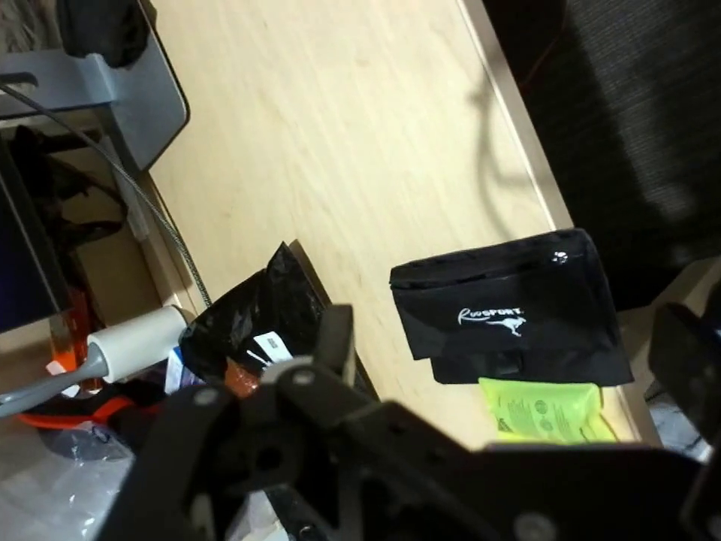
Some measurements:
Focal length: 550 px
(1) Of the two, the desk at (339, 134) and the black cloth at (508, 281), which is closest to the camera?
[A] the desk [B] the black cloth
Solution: B
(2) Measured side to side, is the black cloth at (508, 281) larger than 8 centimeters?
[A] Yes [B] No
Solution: A
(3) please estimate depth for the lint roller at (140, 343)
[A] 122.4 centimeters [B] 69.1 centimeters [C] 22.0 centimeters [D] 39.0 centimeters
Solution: B
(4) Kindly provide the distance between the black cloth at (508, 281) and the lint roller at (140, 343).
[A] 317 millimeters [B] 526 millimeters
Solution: B
